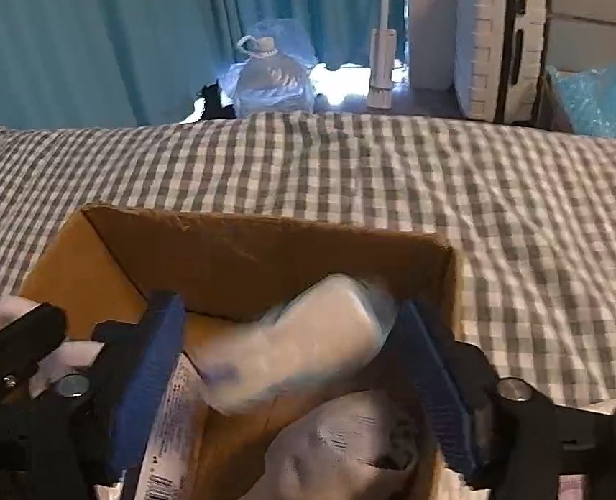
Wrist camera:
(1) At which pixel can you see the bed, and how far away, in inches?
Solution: (581,220), 13.2 inches
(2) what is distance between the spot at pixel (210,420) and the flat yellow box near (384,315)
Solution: not in this picture
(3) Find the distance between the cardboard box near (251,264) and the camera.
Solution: 9.6 inches
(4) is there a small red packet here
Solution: no
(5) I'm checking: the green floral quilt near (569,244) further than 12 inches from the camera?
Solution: no green floral quilt in this image
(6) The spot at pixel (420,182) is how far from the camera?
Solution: 13.9 inches
